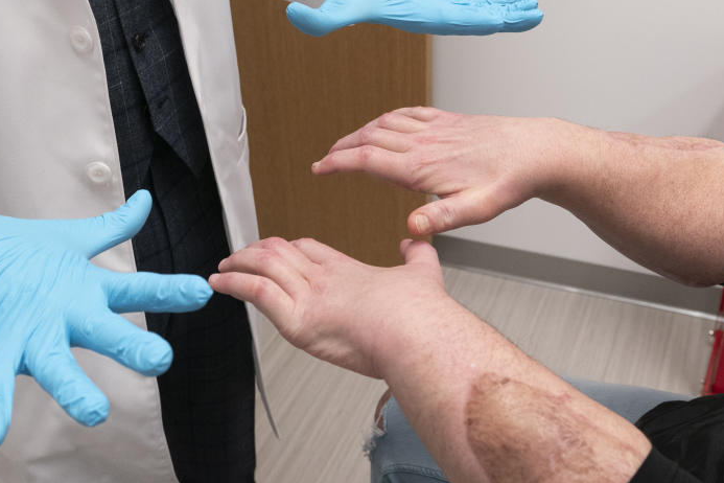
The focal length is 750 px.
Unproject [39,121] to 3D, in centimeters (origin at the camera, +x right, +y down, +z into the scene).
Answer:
(-38, -14, 87)

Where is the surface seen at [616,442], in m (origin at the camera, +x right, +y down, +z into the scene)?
(0.21, 0.17, 0.63)

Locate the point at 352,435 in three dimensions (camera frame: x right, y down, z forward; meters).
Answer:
(-0.02, 0.45, 1.75)

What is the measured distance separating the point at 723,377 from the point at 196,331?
4.01 ft

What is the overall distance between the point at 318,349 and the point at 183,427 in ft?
1.77

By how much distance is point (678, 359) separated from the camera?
195cm

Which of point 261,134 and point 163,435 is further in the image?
point 261,134

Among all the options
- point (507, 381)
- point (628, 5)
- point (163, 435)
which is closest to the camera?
point (507, 381)

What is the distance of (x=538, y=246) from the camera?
7.25 ft

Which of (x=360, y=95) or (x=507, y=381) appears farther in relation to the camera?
(x=360, y=95)

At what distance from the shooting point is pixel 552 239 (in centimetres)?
218

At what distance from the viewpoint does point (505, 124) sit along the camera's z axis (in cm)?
94

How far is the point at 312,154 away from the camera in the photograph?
206cm

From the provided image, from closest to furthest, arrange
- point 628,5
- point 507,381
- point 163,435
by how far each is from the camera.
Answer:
1. point 507,381
2. point 163,435
3. point 628,5

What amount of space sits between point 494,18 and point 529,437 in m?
0.58

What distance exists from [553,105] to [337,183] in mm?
606

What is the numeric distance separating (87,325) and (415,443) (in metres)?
0.46

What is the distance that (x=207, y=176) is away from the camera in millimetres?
1074

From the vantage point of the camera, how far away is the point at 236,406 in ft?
3.97

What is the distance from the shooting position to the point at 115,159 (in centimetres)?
91

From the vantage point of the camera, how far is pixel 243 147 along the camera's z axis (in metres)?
1.11

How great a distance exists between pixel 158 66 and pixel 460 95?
1242 mm

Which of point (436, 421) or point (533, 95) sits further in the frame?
point (533, 95)
